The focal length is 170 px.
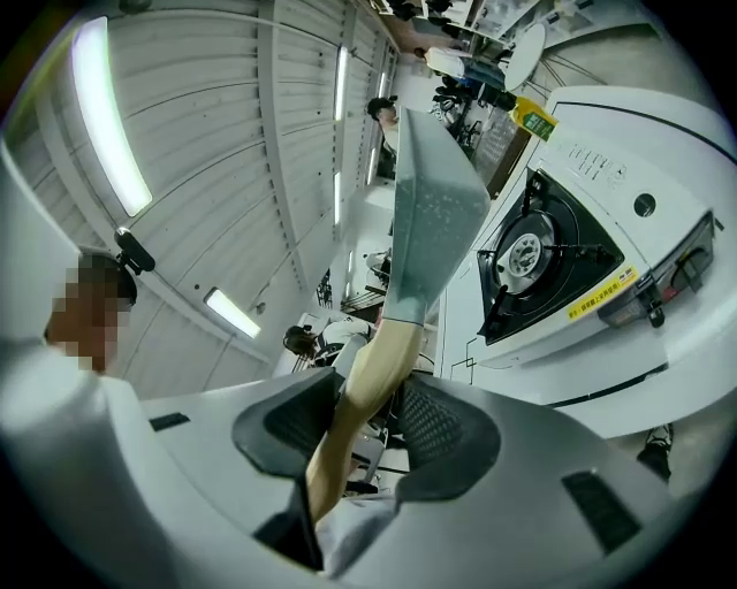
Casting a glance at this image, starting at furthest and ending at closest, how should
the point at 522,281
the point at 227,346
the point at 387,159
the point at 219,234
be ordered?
the point at 387,159 > the point at 227,346 > the point at 219,234 > the point at 522,281

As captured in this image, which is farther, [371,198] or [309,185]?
[371,198]

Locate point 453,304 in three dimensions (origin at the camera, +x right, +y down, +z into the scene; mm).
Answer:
(298, 49, 586)

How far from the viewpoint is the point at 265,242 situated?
238.6cm

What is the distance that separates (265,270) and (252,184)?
136.9cm

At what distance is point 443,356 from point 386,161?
592.2 cm

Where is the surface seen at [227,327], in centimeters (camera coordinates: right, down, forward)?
(-179.8, 46.6, 182.9)

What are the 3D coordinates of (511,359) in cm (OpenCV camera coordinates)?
(20.6, 10.0, 20.1)

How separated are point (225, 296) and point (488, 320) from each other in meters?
2.106

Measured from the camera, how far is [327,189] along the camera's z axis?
3611 mm

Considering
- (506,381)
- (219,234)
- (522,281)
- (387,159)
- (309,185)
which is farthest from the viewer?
(387,159)

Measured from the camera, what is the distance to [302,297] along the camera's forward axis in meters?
4.214

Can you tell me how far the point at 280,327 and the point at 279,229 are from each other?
86.92 inches

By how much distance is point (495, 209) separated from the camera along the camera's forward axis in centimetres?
45.0

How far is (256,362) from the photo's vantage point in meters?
2.919

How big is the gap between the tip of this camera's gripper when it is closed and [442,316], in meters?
0.606

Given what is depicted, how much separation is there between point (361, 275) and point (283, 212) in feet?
9.893

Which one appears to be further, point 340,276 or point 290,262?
point 340,276

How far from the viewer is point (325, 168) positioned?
10.344ft

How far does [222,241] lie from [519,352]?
2475 millimetres

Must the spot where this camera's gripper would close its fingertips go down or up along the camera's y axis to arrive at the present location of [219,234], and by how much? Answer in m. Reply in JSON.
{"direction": "up", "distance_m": 0.686}

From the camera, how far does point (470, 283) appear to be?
504 millimetres

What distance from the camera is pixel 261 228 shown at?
2.211 m

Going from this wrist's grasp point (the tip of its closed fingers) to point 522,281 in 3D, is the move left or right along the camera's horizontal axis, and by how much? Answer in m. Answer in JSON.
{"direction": "right", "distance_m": 0.220}

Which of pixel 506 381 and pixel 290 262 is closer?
pixel 506 381

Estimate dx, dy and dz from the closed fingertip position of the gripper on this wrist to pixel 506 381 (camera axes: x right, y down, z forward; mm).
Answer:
(253, 111, 139)

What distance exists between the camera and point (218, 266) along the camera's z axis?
66.17 inches
